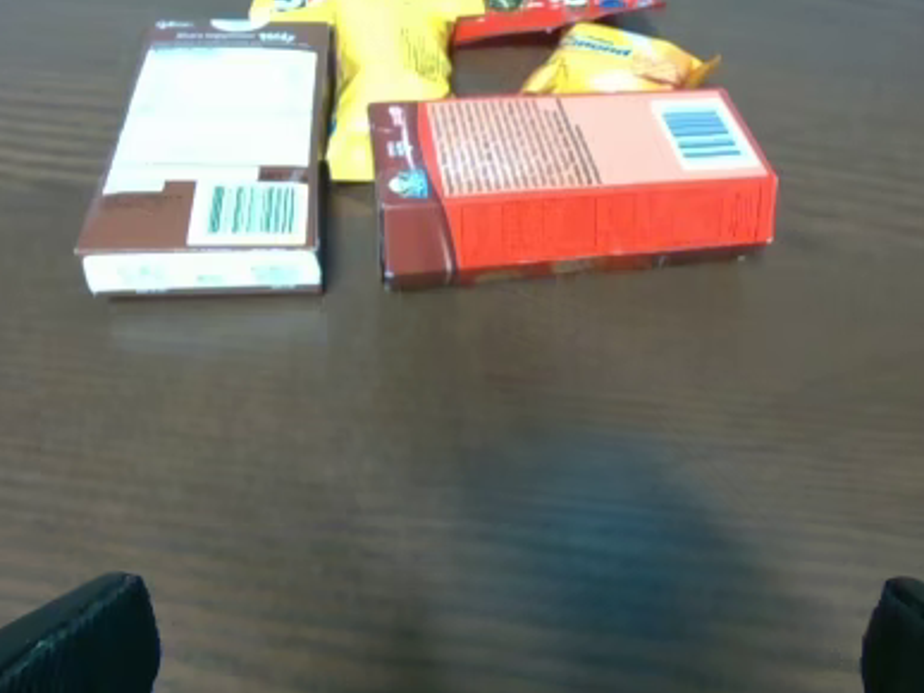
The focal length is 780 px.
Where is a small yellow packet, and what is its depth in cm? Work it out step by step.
Location: (390, 32)
Edges: (338, 80), (448, 81)
Apparent size = √((448 − 338)² + (81 − 80)²) = 110 px
Physical size ≈ 4.5 cm
Depth = focal length × physical size / apparent size = 780 × 4.5 / 110 = 31.9 cm
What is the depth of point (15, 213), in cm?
29.1
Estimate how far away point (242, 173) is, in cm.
27.3
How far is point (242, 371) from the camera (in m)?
0.25
